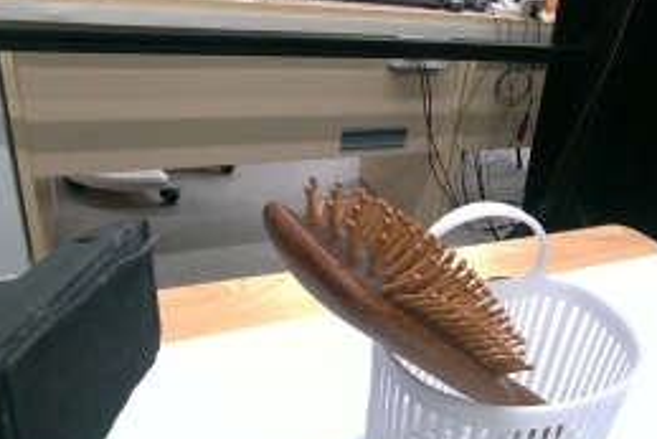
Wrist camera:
Input: Figure out the length of the brush @ x=374, y=265. Give it in m. Answer in a sentence.
Output: Measured end to end, the brush @ x=374, y=265 is approximately 0.111 meters.
Input: Of the two, the brush @ x=374, y=265 and the handle @ x=478, y=211, which is closest to the camera? Answer in a sentence.
Output: Between the brush @ x=374, y=265 and the handle @ x=478, y=211, the lens is nearest to the brush.
